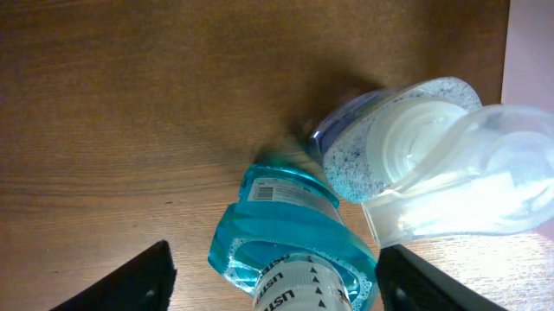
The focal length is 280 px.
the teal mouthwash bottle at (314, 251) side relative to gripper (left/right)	right
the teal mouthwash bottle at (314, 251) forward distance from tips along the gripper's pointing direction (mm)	18
